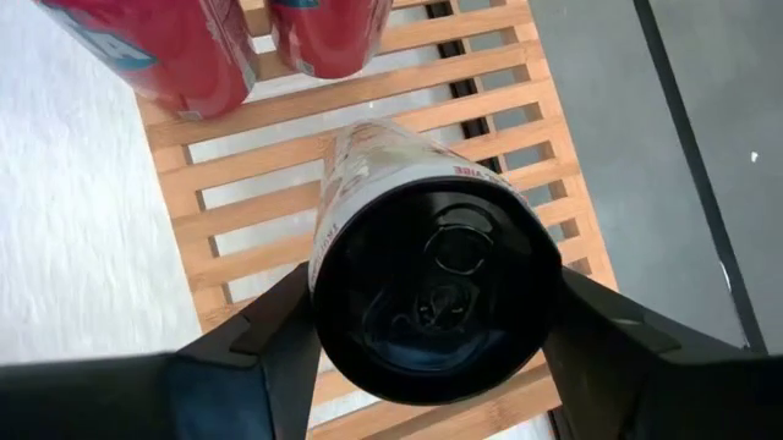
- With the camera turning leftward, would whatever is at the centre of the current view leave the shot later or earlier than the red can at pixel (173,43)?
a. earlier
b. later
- a
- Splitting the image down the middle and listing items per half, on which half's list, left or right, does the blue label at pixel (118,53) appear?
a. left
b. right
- a
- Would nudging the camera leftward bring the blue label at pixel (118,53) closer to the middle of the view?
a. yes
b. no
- a
